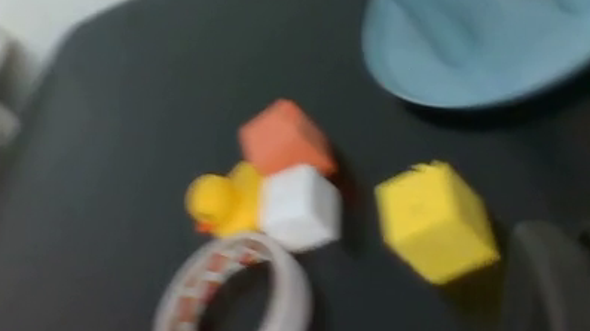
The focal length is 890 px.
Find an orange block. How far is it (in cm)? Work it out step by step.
Position in the image: (286, 137)
Edges: (238, 138), (327, 138)
Span in the image = 327 − 238 = 89 px
Physical span ≈ 5.2 cm
Depth = focal length × physical span ÷ span in the image = 890 × 5.2 ÷ 89 = 52.0 cm
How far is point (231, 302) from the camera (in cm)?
49.2
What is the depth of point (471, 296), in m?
0.394
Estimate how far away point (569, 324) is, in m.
0.087
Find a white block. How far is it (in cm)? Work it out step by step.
Position in the image: (300, 208)
Edges: (299, 165), (299, 251)
Span in the image = 251 − 165 = 86 px
Physical span ≈ 4.6 cm
Depth = focal length × physical span ÷ span in the image = 890 × 4.6 ÷ 86 = 47.6 cm
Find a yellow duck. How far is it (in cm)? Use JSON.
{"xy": [216, 198], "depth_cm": 52.5}
